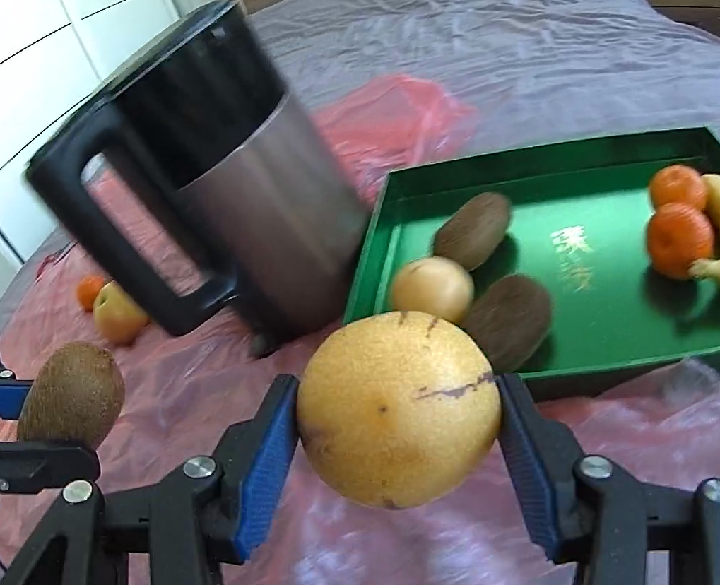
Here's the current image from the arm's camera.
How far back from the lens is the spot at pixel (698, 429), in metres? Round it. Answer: Roughly 0.15 metres
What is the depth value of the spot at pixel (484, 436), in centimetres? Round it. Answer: Roughly 10 centimetres
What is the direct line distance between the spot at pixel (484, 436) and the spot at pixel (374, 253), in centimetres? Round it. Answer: Roughly 23 centimetres
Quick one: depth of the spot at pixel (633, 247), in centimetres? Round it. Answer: Roughly 25 centimetres
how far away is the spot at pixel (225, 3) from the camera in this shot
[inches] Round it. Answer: Roughly 8 inches
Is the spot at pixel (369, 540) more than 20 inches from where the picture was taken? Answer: No
